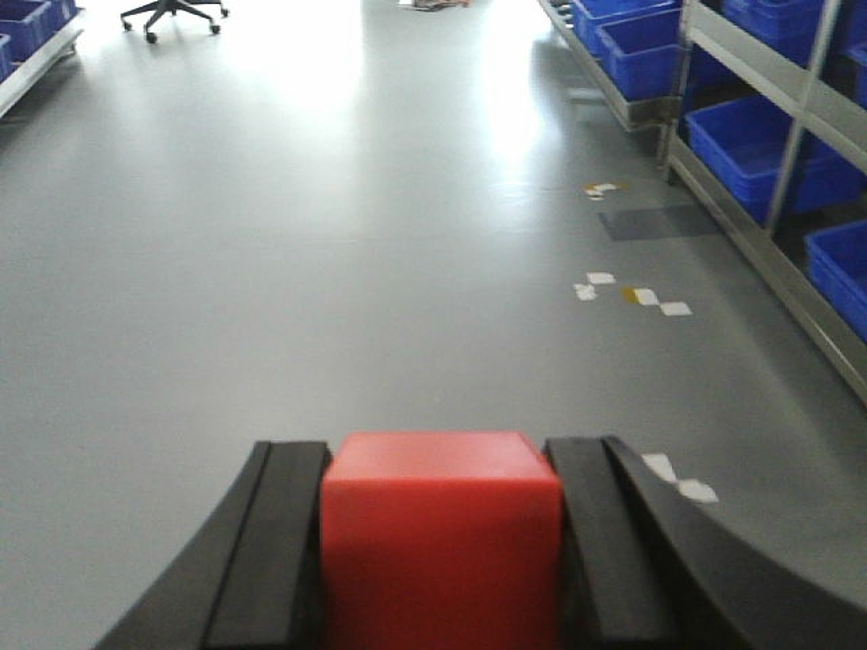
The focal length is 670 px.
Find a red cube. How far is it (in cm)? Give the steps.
Pixel: (440, 522)
Opposite edges: (321, 540), (560, 540)
Apparent size = 560 - 321 = 239 px
True size ≈ 3.4 cm
Depth = focal length * true size / apparent size = 670 * 3.4 / 239 = 9.5 cm
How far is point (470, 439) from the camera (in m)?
0.108
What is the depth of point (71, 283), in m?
1.926
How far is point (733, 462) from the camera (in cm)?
134.5
